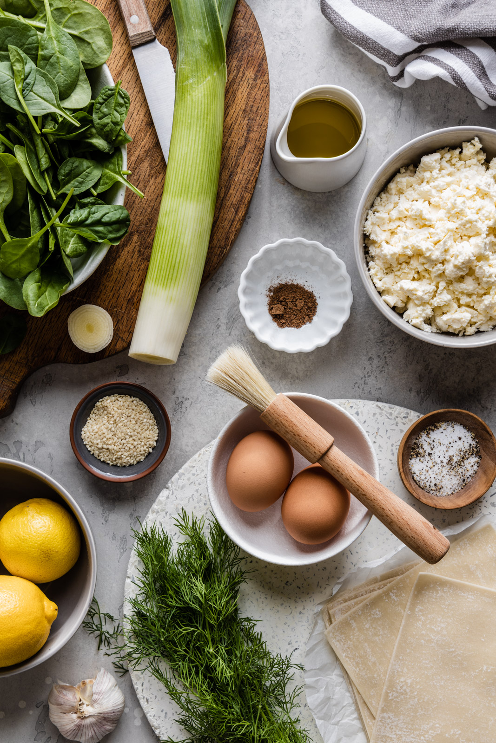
The overall length of the pastry brush seen at (x=325, y=452) works out to 191 mm.
The camera's distance to the white ceramic pitcher seen at (x=320, y=166) comes out to 522 mm.
The dark brown bowl seen at (x=113, y=468) has a width of 74 mm.
Along the camera's viewing axis, the pastry brush seen at (x=325, y=452) is 479 mm out.
The brown egg seen at (x=314, y=506) measures 42 mm across.
